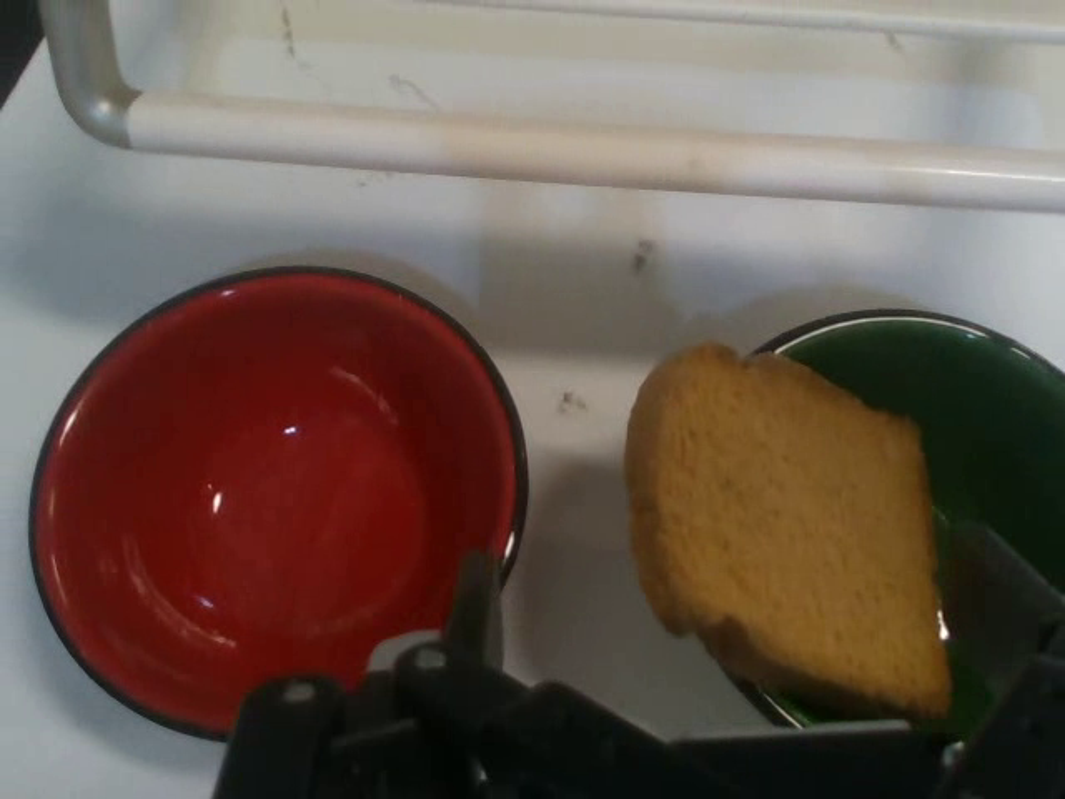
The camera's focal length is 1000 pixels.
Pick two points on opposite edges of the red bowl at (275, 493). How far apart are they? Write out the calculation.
True size ~ 15.5 cm
Edges: (49, 612), (487, 359)
Size in the image = sqrt((487 - 49)**2 + (612 - 359)**2) = 506 px
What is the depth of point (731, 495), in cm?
29.1
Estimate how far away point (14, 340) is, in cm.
40.1
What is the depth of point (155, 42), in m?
0.456
